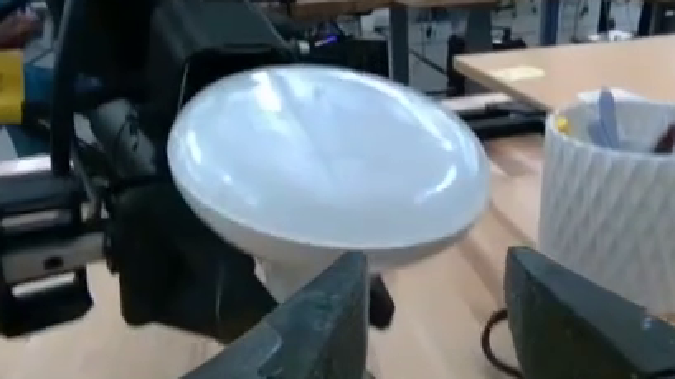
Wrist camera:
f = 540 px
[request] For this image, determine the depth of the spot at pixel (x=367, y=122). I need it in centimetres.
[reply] About 15.5 centimeters
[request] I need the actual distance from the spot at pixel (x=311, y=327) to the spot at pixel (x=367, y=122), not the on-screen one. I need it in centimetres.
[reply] About 9.1 centimeters
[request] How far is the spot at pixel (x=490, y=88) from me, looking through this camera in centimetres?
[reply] About 97.1 centimeters
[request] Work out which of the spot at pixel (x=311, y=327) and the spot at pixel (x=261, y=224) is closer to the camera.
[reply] The spot at pixel (x=311, y=327)
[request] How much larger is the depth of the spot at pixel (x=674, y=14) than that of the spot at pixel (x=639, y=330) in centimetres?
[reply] About 237.5 centimeters
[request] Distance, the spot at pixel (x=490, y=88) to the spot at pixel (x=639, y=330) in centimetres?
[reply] About 96.2 centimeters
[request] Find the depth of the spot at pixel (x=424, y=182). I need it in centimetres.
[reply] About 14.0 centimeters
